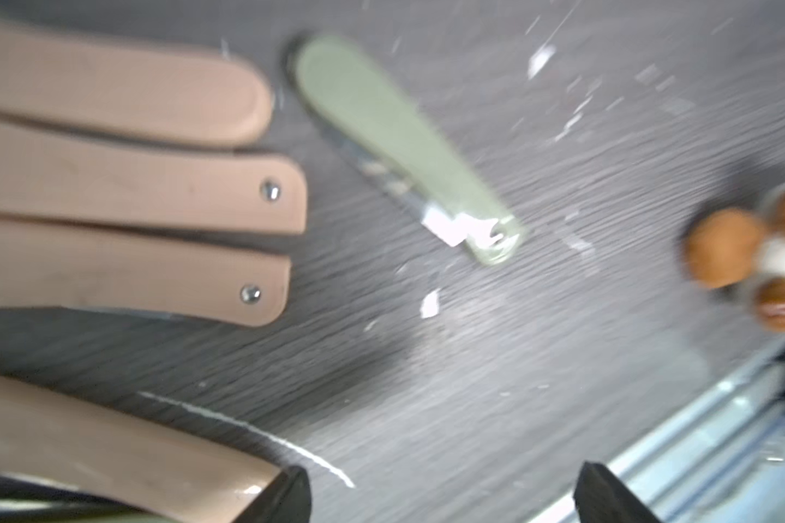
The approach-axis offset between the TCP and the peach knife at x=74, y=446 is 1.0 cm.
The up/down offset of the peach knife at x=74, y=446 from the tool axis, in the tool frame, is 0.2 cm up.
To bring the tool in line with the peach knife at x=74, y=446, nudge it left.
